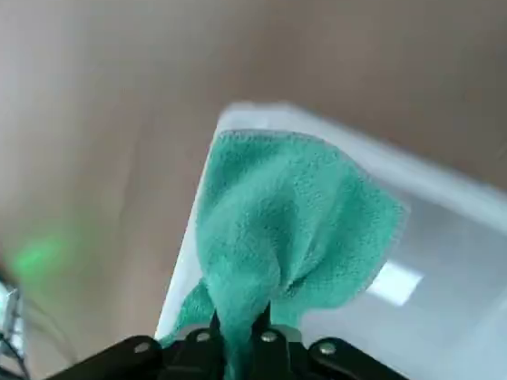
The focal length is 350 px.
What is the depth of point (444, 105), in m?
0.255
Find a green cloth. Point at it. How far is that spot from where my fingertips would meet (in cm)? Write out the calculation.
Where the fingertips would meet: at (246, 308), depth ~ 15.6 cm
Green cloth: at (297, 228), depth ~ 16.9 cm
Forward = object depth - fingertip depth = 16.9 - 15.6 = 1.3 cm
Right of the fingertips ~ 2.3 cm
Down from the fingertips ~ -3.5 cm
Total distance = sqrt(forward**2 + right**2 + down**2) = sqrt(1.3**2 + 2.3**2 + (-3.5)**2) = 4.4 cm
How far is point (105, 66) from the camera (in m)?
0.314
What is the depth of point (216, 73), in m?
0.290
